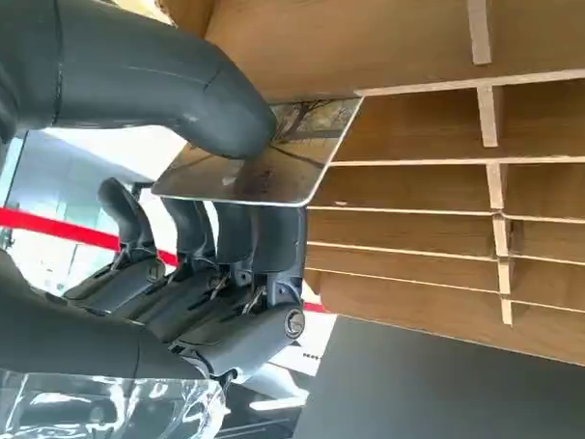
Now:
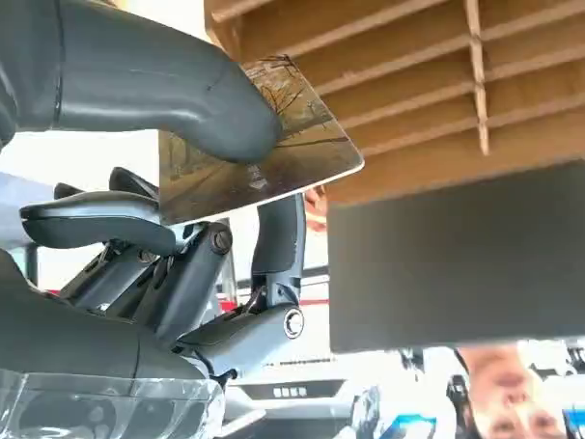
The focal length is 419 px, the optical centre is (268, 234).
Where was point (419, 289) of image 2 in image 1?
[401, 430]
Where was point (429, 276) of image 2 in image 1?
[417, 420]
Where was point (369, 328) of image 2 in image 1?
out of view
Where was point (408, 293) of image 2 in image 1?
[388, 429]
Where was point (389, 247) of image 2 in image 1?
[388, 365]
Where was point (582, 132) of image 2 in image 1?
out of view
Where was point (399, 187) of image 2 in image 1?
[398, 321]
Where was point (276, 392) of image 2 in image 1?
hidden
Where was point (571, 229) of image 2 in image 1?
out of view
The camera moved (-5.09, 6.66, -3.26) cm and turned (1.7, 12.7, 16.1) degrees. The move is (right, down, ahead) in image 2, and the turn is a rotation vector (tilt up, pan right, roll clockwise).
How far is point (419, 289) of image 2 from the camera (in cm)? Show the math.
Same point in image 1: (401, 430)
Lens distortion: small
With the camera's turn undone = (401, 430) rotated by (-1.7, -12.7, -16.1) degrees = (354, 403)
Shift in y = 403 - 289 = 114 px
Pixels from centre = 403 - 234 = 169 px
Depth = (focal length * move down - pixels from centre * move ahead) / shift = (419 * 6.66 - 169 * (-3.26)) / 114 = (2790.54 - (-550.94)) / 114 = 3341.48 / 114 = 29.3 cm
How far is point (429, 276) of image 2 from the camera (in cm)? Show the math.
Same point in image 1: (417, 420)
Lens distortion: small
With the camera's turn undone = (417, 420) rotated by (-1.7, -12.7, -16.1) degrees = (365, 389)
Shift in y = 389 - 276 = 113 px
Pixels from centre = 389 - 234 = 155 px
Depth = (focal length * move down - pixels from centre * move ahead) / shift = (419 * 6.66 - 155 * (-3.26)) / 113 = (2790.54 - (-505.3)) / 113 = 3295.84 / 113 = 29.2 cm
